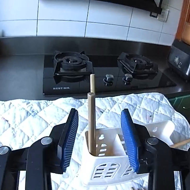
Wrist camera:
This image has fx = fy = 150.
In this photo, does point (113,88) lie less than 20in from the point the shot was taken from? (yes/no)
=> No
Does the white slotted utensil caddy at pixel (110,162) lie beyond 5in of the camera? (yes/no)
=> Yes
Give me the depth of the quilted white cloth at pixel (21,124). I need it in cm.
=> Roughly 40.9cm.
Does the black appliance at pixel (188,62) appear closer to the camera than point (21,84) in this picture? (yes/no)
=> No
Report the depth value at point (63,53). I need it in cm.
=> I'd estimate 82.0cm.
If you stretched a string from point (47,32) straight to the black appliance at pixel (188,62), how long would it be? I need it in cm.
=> About 96.3cm.
